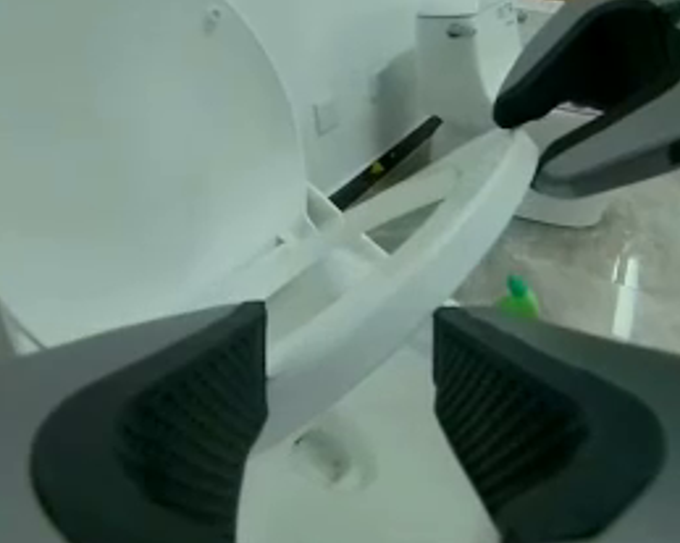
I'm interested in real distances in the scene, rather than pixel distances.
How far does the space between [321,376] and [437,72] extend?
1.07 meters

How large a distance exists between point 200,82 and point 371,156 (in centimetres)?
95.4

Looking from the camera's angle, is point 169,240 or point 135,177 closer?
point 135,177

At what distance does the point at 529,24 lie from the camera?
4.417 ft

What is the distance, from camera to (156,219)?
418 millimetres

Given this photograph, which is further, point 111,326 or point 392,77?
point 392,77

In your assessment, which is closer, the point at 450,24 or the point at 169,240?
the point at 169,240

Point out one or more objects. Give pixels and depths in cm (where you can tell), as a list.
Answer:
- lid (106, 142): 35.0 cm
- toilet seat (392, 271)

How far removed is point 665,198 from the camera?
1152mm

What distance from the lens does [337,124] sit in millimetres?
1080

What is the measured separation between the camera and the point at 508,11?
37.59 inches

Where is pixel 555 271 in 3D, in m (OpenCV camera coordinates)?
(0.582, 0.030, 1.040)

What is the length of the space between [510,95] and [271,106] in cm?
34.9

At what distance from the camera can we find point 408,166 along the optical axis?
146.2 centimetres

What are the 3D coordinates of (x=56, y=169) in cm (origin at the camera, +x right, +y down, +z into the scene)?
(-26.7, -7.6, 32.3)

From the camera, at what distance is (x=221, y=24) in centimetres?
37.4

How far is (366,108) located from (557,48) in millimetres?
1067

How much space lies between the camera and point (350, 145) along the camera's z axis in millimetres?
1177
